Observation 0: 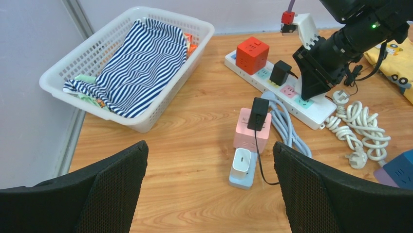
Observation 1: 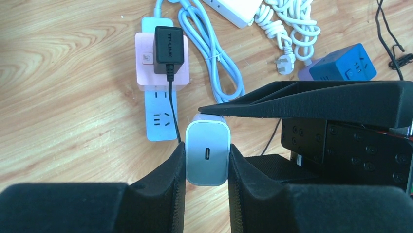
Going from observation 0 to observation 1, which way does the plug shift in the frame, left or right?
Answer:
left
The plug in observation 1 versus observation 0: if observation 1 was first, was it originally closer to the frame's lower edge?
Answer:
no
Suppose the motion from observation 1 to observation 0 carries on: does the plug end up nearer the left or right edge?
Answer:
right
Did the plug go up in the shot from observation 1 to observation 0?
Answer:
no
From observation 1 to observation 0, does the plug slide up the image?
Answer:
no
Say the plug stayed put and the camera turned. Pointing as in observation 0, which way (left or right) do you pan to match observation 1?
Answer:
right
